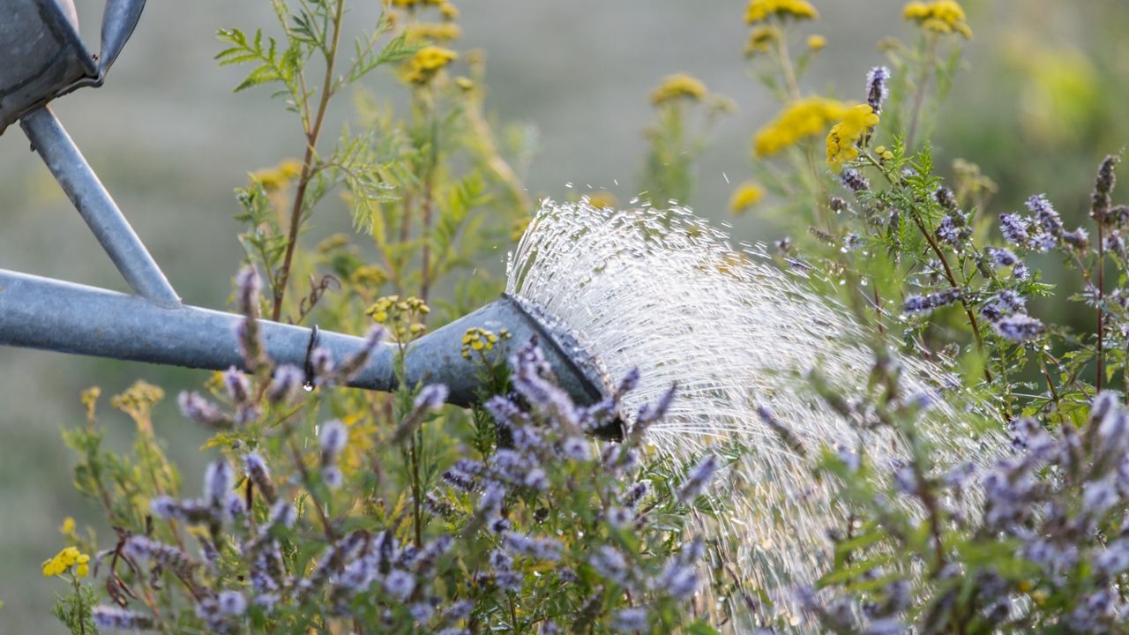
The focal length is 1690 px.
Question: camera to the plant stem @ (1099, 309) distance pls
Answer: approximately 1.20 m

Question: Depth estimate for the metal tube @ (97, 208), please.
Answer: approximately 1.19 m

Question: How far off is the spot at (573, 280) from whoever took this picture?
Answer: approximately 1.24 m

Question: Does the camera see the spot at (706, 270) at a greater distance than the spot at (554, 471)? Write 1 for yes and 0 for no.
Answer: 1

Question: What's the depth of the spot at (703, 369) in this frame?
Answer: approximately 1.22 m

